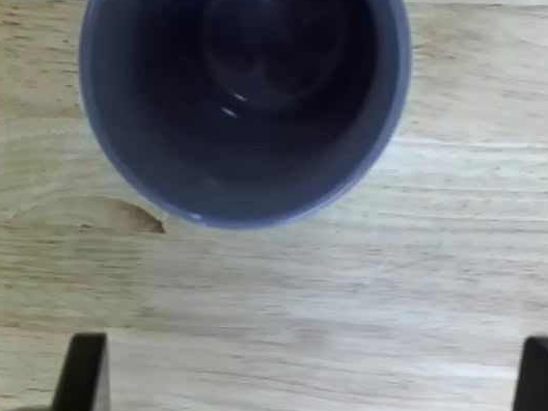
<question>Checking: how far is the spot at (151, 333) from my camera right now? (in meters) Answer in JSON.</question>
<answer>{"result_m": 0.363}</answer>
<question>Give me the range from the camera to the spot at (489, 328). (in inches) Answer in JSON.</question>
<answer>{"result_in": 13.7}</answer>
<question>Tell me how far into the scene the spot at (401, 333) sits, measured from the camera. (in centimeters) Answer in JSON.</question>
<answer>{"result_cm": 35.2}</answer>
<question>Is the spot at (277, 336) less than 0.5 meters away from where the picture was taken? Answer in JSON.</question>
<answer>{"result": true}</answer>
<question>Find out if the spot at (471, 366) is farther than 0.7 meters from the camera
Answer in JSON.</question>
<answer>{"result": false}</answer>
